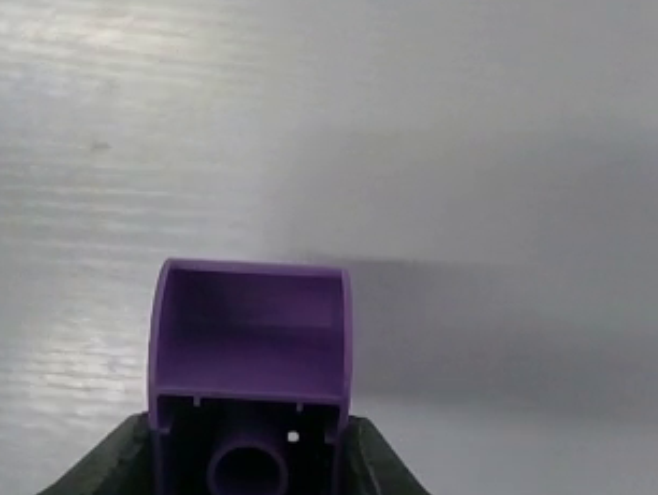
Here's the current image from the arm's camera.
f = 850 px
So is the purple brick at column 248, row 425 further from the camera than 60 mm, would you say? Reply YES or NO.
YES
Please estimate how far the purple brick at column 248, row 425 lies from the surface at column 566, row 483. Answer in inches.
4.6 in
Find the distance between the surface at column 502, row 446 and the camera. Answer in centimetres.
21.4 cm
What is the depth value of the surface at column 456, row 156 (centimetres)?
20.3 cm
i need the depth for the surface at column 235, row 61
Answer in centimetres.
19.9 cm
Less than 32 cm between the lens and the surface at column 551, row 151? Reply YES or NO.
YES
